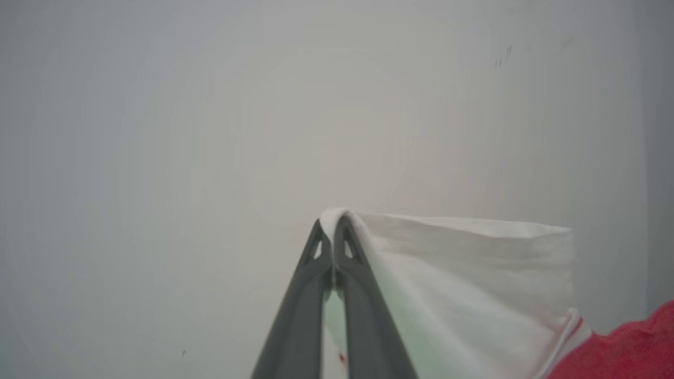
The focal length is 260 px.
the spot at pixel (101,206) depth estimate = 35 cm
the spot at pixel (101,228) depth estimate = 35 cm
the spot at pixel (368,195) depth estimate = 32 cm
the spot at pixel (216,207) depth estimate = 32 cm
